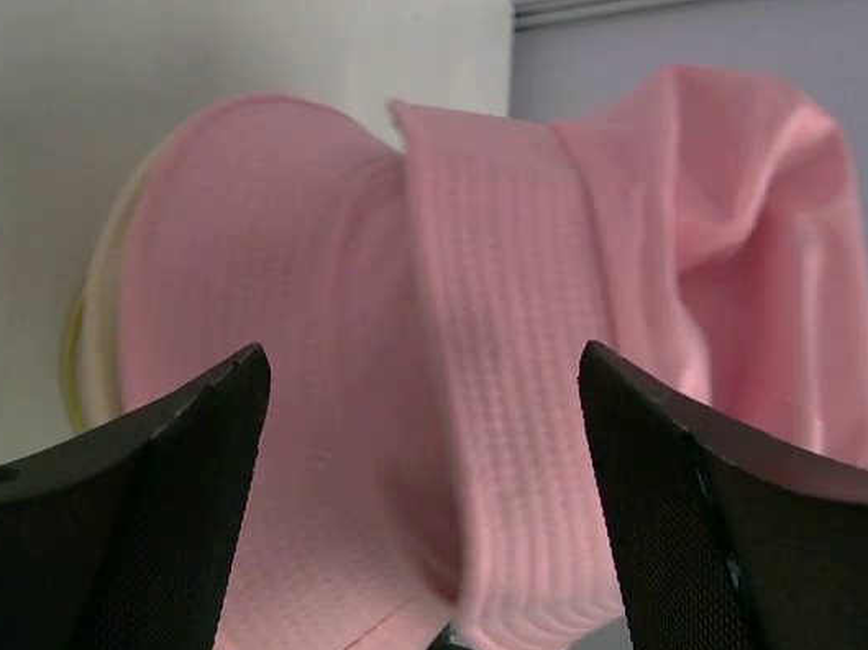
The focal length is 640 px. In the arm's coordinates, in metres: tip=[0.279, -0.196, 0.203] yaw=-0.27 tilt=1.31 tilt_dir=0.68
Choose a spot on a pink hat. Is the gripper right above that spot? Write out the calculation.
Pink hat: at (425, 291)
Spot straight below the gripper: (128, 343)
Gap right in the image ~ 0.019 m
Gap up in the image ~ 0.015 m
Image right, in the arm's axes = (cos(yaw), sin(yaw)) = (cos(-0.27), sin(-0.27)) = (0.964, -0.267)
Image up, in the arm's axes = (-sin(yaw), cos(yaw)) = (0.267, 0.964)
Move = gap right * image right + gap up * image up = 0.019 * (0.964, -0.267) + 0.015 * (0.267, 0.964) = (0.022, 0.009) m
New position = tip + move = (0.279, -0.196) + (0.022, 0.009) = (0.301, -0.187) m
Length of the move = sqrt(0.022**2 + 0.009**2) = 0.024 m
Lined up (within 0.02 m)? 0.024 >= 0.02, so no
